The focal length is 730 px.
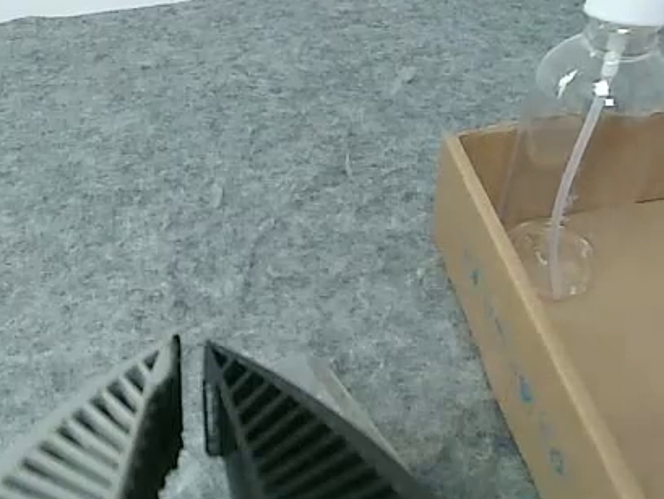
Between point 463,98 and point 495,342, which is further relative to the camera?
point 463,98

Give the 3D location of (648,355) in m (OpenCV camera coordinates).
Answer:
(0.128, 0.043, 0.315)

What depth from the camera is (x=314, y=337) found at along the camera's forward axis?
33.2 centimetres

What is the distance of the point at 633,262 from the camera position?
348 mm

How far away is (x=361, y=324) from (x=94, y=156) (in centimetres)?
19.5

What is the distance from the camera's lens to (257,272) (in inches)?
14.14

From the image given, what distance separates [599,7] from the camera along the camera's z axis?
26.7cm

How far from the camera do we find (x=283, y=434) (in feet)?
0.347

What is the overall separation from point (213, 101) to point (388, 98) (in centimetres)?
10.9

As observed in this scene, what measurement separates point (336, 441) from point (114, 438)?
3.1cm

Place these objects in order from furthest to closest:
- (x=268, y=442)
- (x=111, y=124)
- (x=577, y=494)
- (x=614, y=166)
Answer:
(x=111, y=124), (x=614, y=166), (x=577, y=494), (x=268, y=442)

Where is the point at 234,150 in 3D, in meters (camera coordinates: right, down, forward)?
(-0.057, -0.058, 0.423)

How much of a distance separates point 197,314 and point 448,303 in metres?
0.117

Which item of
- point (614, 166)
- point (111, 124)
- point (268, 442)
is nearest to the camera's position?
point (268, 442)

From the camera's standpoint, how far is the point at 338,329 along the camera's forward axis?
335mm

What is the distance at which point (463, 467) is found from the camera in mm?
290

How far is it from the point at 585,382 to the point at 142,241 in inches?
8.59

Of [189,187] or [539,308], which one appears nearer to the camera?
[539,308]

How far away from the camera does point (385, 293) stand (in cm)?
34.9

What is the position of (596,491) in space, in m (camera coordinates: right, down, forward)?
(0.075, 0.069, 0.220)

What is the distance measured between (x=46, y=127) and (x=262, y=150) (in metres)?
0.138

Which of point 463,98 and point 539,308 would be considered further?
point 463,98

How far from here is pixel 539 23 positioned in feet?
1.650
